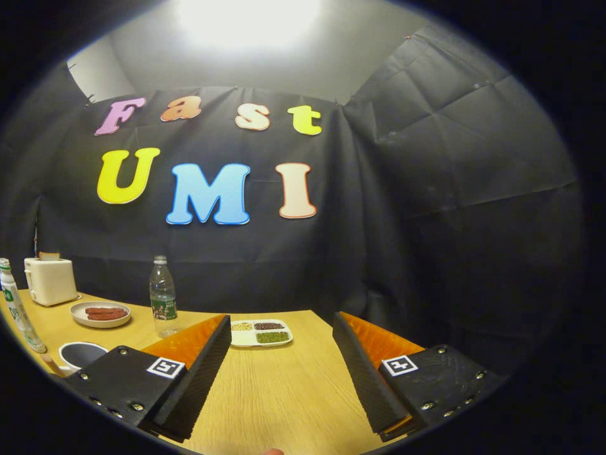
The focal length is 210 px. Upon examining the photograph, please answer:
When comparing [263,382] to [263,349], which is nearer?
[263,382]

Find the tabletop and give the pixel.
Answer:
[279, 391]

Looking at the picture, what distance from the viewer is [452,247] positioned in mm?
505

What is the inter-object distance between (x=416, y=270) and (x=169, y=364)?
0.745m

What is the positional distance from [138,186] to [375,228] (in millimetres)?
997

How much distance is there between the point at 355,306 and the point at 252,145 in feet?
3.001

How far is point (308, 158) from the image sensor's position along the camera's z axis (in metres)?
0.876

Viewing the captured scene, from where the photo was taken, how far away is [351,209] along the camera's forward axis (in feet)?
2.737

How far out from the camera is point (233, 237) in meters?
0.752

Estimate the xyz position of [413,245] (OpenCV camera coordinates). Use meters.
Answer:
(0.388, 0.067, 0.648)

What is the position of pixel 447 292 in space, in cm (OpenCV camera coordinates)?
(46.2, 22.6, 50.5)

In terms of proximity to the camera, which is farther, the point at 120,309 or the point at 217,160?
the point at 217,160

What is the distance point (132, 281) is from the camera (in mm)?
578

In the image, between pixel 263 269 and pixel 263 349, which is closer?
pixel 263 349

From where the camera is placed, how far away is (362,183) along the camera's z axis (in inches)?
32.96

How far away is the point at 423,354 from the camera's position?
0.068 meters

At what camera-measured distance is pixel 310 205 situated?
0.846 m

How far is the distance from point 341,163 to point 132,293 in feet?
3.550
